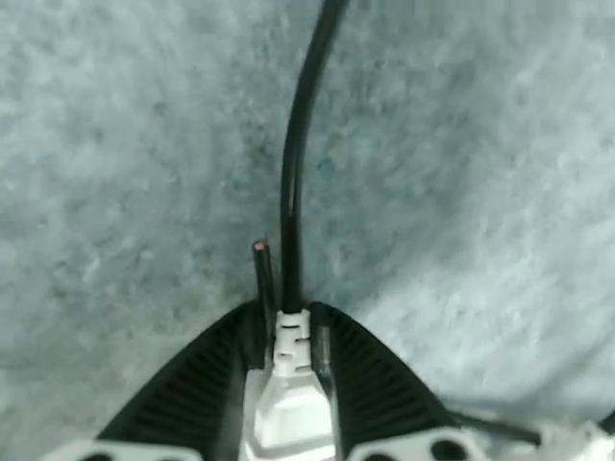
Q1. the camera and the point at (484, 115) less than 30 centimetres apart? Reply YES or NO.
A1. YES

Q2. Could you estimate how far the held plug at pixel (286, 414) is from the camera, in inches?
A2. 5 inches

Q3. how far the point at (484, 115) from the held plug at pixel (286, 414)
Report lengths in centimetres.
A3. 9 centimetres

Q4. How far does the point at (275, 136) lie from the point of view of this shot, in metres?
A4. 0.11 metres

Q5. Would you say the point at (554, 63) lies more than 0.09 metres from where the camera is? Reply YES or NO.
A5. YES

